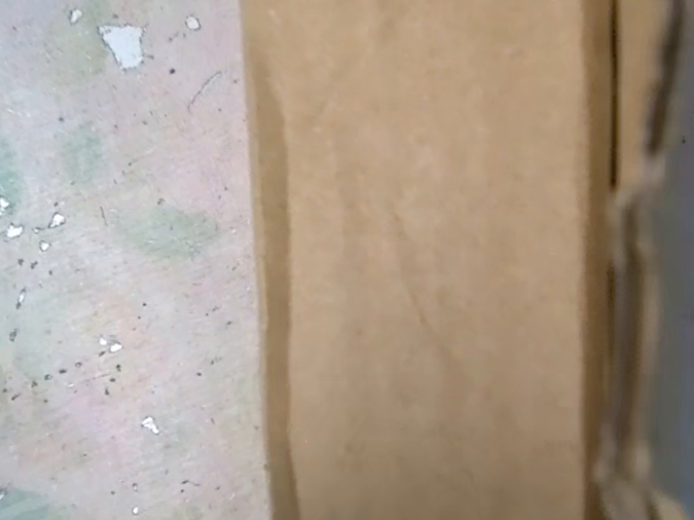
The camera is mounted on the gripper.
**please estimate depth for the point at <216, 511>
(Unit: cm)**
Roughly 27.1cm

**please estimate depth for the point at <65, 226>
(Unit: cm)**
Roughly 26.3cm

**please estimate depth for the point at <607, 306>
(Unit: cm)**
Roughly 8.4cm

